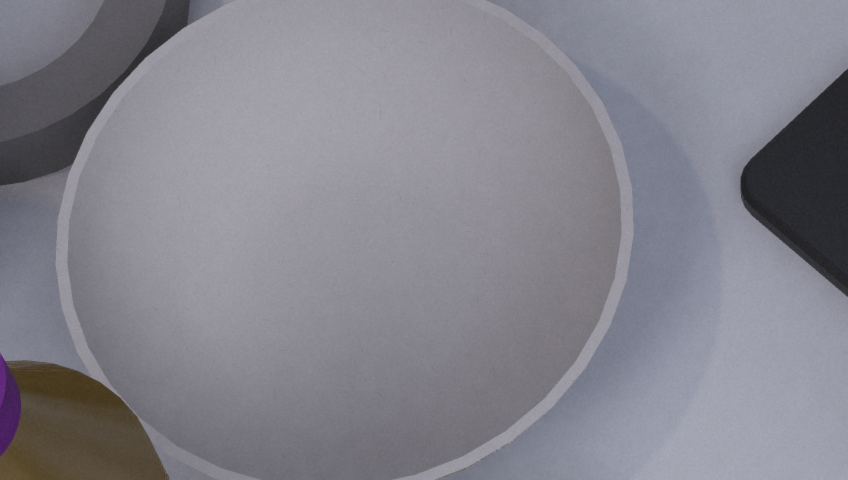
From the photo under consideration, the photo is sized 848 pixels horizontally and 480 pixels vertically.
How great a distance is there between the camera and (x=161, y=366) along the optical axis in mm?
835

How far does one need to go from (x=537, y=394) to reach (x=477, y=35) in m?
0.10

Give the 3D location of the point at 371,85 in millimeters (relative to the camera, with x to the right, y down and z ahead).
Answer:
(-14, -41, 865)

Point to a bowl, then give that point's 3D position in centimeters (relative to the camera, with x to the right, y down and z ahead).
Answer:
[345, 237], at (-2.1, -0.1, 85.9)

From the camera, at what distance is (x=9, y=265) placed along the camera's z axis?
2.856ft

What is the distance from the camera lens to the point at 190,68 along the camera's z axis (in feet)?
2.80

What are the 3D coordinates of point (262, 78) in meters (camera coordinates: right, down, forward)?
(-0.043, -0.043, 0.863)

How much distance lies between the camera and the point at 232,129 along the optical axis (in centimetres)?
86.4

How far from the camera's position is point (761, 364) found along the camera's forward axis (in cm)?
83.4

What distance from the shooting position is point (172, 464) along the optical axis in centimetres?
84.0

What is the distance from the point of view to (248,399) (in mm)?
839

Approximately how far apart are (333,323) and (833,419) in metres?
0.13

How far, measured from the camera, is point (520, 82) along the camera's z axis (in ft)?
2.78

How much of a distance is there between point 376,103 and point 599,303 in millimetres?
94

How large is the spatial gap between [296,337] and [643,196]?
0.10 metres
